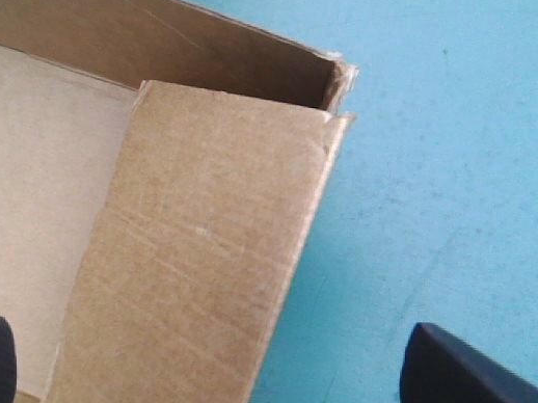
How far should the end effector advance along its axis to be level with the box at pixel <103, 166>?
16.8 cm
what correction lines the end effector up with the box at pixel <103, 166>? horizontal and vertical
5.7 cm left; 0.2 cm up
